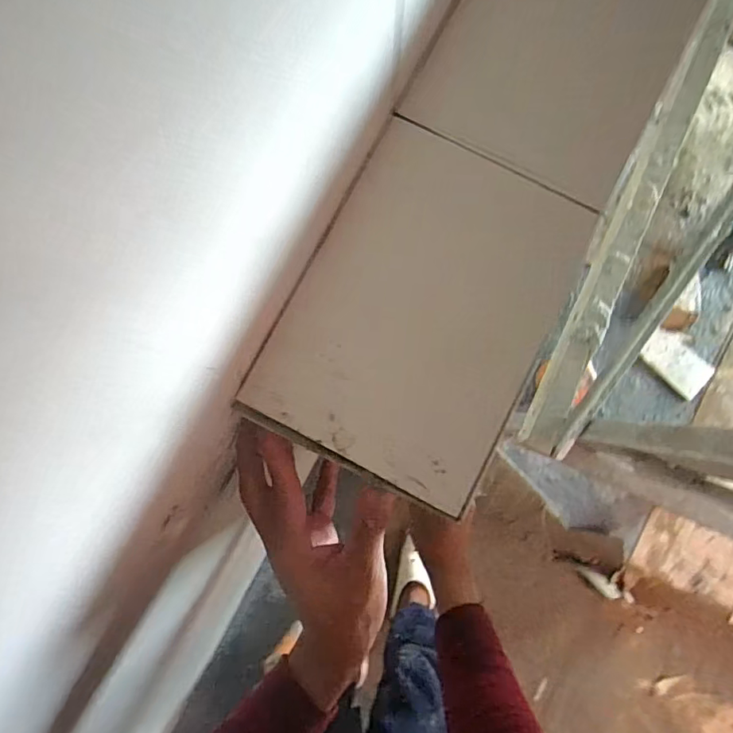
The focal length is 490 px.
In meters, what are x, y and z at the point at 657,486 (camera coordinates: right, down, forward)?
(0.451, 0.187, 0.759)

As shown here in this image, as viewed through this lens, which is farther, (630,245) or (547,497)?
(547,497)

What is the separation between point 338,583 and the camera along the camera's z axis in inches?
12.02

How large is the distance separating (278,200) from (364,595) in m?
0.235

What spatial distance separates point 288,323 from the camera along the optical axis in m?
0.287

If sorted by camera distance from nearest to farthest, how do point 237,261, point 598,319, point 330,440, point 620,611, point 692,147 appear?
point 237,261 < point 330,440 < point 598,319 < point 620,611 < point 692,147

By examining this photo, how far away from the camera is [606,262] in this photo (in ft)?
2.820

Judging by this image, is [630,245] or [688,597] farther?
[688,597]

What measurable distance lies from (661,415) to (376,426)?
121.8cm

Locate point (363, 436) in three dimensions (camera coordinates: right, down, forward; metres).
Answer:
(-0.002, 0.040, 0.281)

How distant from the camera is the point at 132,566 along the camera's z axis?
25.9 cm

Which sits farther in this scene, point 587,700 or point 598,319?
point 587,700

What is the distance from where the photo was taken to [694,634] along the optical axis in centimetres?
115.4

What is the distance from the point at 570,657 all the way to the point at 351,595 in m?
1.131

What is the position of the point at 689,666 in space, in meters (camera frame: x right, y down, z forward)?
(0.757, 0.703, 1.147)

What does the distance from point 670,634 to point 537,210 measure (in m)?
1.287

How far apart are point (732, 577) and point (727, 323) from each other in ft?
2.017

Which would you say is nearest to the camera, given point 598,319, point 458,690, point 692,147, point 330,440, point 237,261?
point 237,261

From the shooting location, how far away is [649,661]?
1.148m

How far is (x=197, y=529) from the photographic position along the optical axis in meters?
0.354

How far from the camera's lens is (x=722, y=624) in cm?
115.1

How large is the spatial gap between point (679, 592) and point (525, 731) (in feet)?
3.132

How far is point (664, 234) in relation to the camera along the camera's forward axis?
1.305 metres
